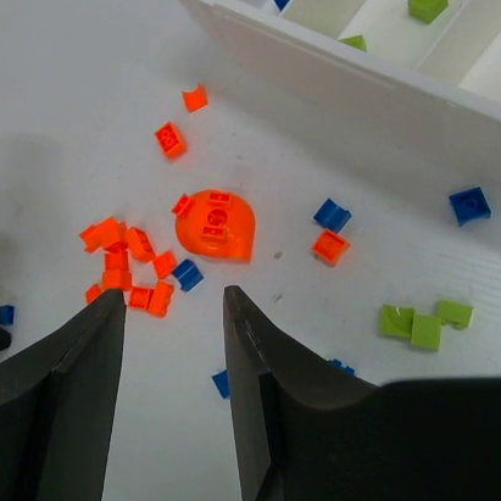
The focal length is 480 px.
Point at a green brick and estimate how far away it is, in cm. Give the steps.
Location: (427, 326)
Edges: (424, 347), (428, 316)
Span in the image = √((428 - 424)² + (347 - 316)²) = 31 px
Physical span ≈ 1.6 cm
Distance from the camera = focal length × physical span / span in the image = 480 × 1.6 / 31 = 24.8 cm
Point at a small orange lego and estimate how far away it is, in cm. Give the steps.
Location: (329, 246)
Edges: (318, 238), (342, 255)
Span in the image = √((342 - 318)² + (255 - 238)²) = 29 px
Physical span ≈ 1.7 cm
Distance from the camera = focal length × physical span / span in the image = 480 × 1.7 / 29 = 28.1 cm
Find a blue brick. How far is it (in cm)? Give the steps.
Location: (332, 218)
Edges: (320, 208), (344, 224)
Span in the image = √((344 - 320)² + (224 - 208)²) = 29 px
Physical span ≈ 1.7 cm
Distance from the camera = focal length × physical span / span in the image = 480 × 1.7 / 29 = 28.1 cm
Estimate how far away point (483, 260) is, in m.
0.251
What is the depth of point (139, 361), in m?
0.332
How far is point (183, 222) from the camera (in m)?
0.330
